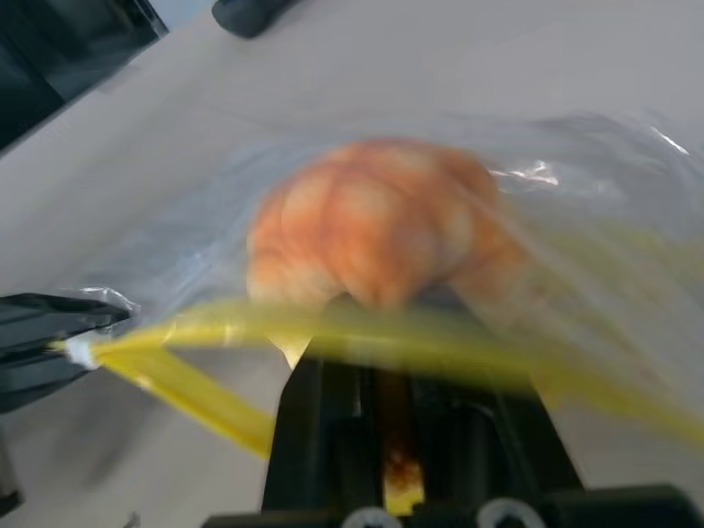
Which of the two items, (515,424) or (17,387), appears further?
(17,387)

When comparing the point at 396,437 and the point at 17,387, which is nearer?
the point at 396,437

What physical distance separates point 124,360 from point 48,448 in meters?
0.131

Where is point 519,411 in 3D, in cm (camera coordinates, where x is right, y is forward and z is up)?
(2.5, 6.1, -2.1)

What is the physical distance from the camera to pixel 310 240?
0.082 m

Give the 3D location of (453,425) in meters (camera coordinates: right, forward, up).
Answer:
(0.015, 0.061, -0.023)

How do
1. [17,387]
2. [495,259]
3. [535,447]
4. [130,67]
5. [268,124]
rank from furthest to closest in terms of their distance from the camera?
1. [130,67]
2. [268,124]
3. [17,387]
4. [495,259]
5. [535,447]

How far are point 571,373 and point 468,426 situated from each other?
1.43 inches

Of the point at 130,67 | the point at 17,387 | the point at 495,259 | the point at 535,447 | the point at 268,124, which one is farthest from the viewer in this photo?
the point at 130,67

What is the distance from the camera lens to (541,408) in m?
0.062

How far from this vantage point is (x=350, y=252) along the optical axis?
76 millimetres

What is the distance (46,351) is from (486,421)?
0.147 m

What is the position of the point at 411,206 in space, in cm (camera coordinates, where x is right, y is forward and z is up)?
(1.2, 7.9, 1.0)

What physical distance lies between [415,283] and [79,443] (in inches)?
7.19

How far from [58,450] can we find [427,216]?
197 mm

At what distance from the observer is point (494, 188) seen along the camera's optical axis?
0.334ft

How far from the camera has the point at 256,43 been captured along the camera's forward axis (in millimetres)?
405

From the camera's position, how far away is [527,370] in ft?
0.225

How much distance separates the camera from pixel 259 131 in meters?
0.296

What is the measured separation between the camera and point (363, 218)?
0.076m

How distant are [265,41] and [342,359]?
1.335ft

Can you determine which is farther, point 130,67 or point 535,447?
point 130,67

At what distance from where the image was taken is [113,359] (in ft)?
0.324
